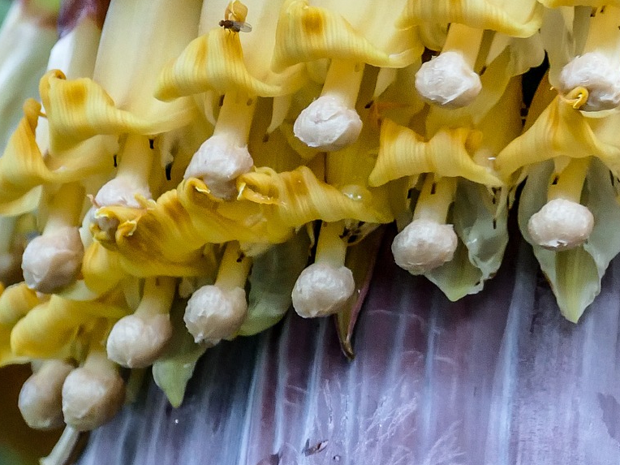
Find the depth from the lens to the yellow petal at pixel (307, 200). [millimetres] 308 millimetres
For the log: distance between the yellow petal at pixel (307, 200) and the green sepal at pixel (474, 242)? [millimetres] 33 millimetres
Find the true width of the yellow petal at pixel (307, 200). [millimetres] 13 millimetres
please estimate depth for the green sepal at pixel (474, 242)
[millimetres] 313 millimetres
